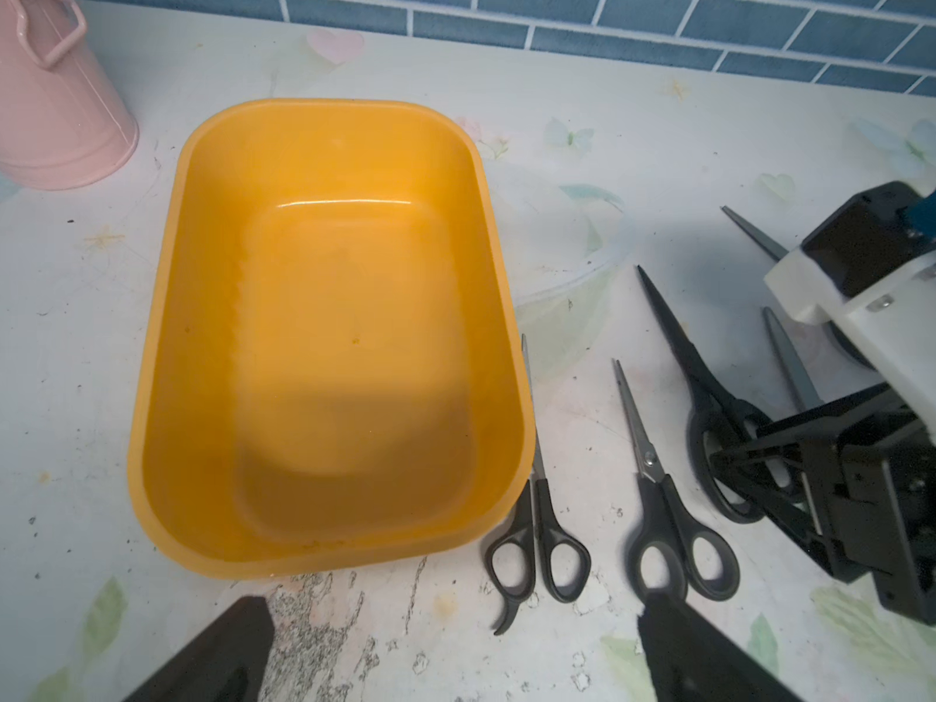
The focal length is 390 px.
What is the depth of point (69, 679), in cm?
17.4
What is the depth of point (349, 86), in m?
0.340
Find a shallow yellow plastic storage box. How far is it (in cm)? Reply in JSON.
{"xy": [196, 305], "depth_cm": 19.4}
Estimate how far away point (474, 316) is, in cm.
24.0
